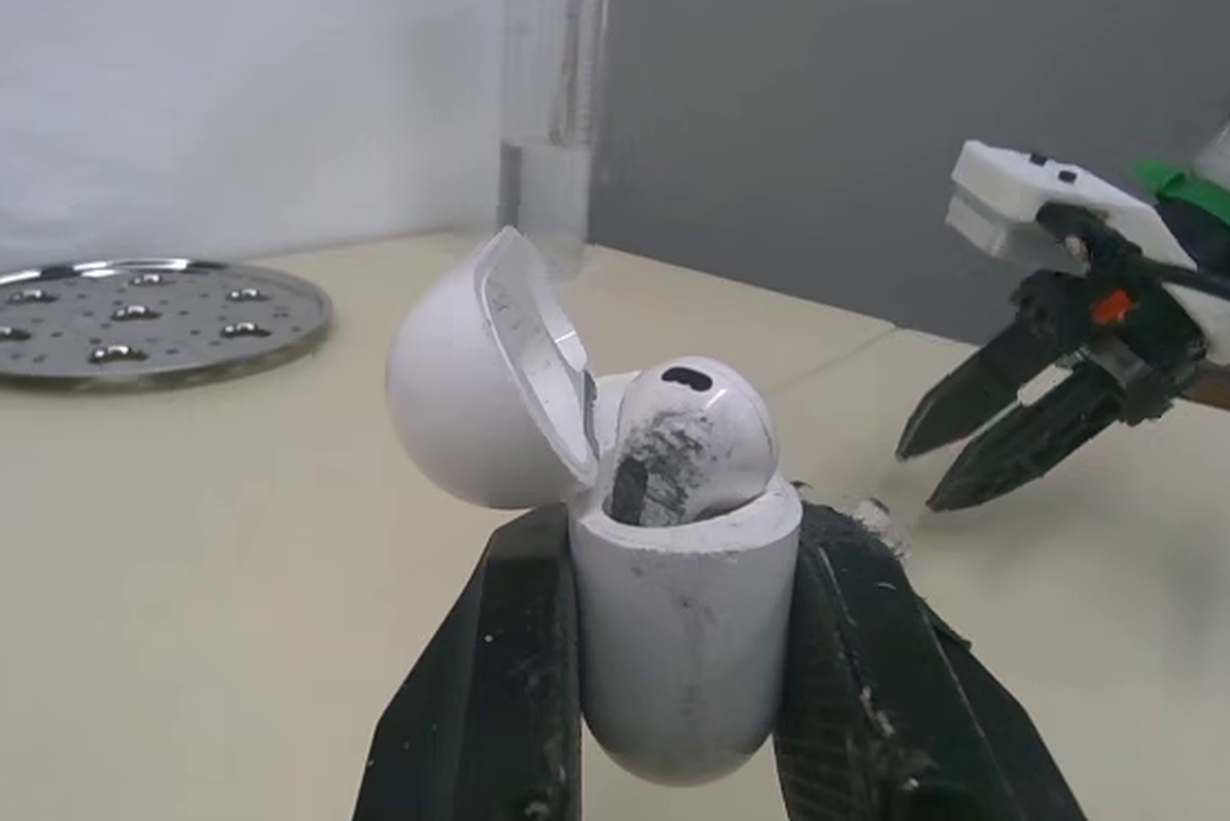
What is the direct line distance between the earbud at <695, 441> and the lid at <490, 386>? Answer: Roughly 0.018 metres.
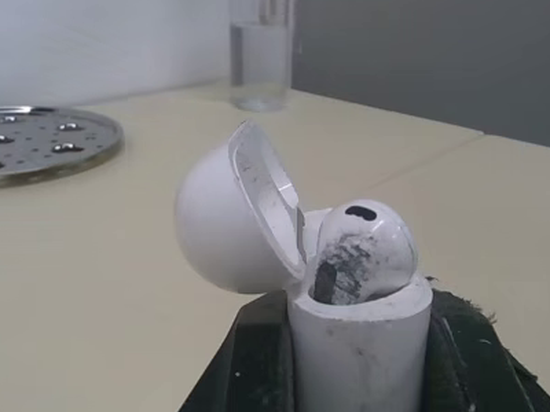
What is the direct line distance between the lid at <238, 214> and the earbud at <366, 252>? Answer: Roughly 0.018 metres.
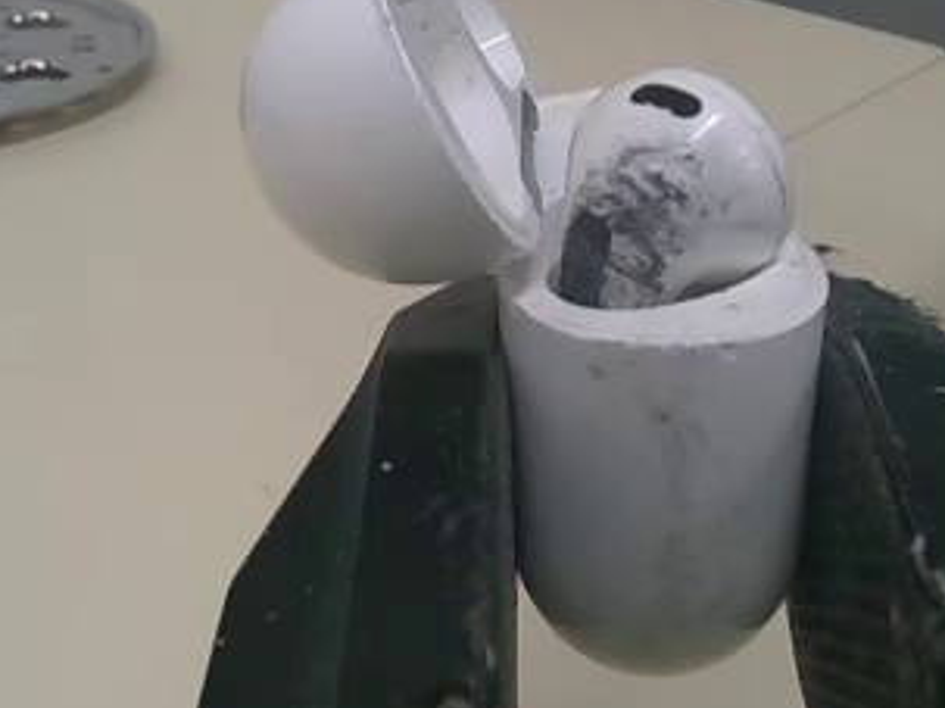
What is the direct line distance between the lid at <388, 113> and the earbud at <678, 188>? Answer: Roughly 0.018 metres.
